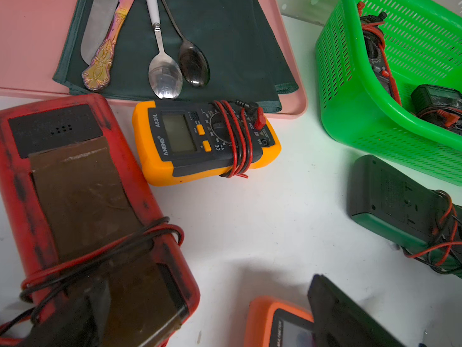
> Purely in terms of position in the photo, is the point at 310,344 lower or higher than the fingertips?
lower
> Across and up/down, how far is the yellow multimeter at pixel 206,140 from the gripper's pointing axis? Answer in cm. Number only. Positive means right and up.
[-0.4, 2.2]
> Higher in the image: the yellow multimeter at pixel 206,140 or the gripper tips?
the yellow multimeter at pixel 206,140
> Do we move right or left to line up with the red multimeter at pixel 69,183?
left
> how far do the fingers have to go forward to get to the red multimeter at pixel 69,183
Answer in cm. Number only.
6.3
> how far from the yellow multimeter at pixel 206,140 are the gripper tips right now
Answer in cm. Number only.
11.5
